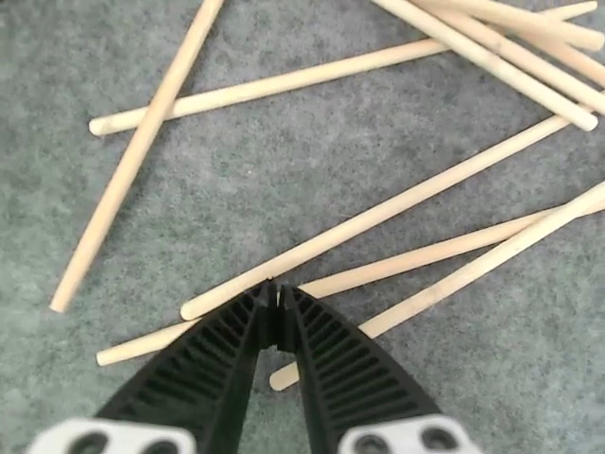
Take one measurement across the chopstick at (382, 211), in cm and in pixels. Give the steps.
Actual size ≈ 15.3 cm
Endpoints: (182, 314), (564, 119)
Size in the image = √((564 − 182)² + (314 − 119)²) = 429 px
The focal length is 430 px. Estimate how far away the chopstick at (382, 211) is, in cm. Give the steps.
Depth = focal length × actual size / size in the image = 430 × 15.3 / 429 = 15.3 cm
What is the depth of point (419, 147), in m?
0.156
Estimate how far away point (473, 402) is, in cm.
14.5
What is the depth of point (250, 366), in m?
0.107
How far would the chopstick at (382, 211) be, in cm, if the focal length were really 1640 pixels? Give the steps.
Depth = focal length × actual size / size in the image = 1640 × 15.3 / 429 = 58.5 cm
